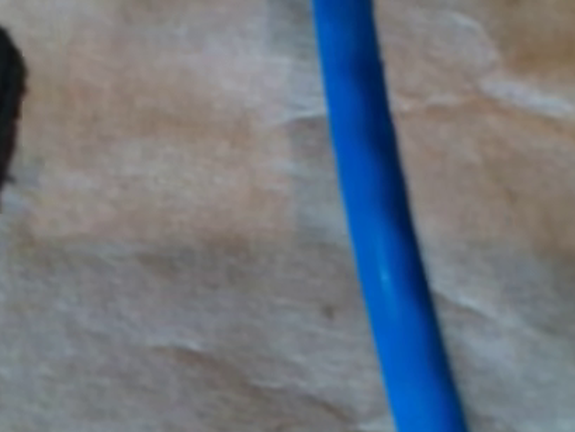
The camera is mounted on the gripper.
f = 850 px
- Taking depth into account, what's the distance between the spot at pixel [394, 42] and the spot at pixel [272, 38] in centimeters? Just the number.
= 1.5
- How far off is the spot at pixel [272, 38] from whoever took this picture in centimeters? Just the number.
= 10.5
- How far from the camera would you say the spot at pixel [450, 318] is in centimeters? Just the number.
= 9.6
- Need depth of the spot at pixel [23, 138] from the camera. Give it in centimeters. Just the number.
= 10.1
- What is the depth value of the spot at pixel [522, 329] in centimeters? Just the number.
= 9.5
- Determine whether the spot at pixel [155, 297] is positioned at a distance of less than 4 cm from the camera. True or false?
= False
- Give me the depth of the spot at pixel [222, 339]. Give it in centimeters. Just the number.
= 9.5
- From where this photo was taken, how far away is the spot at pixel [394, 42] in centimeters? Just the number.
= 10.5
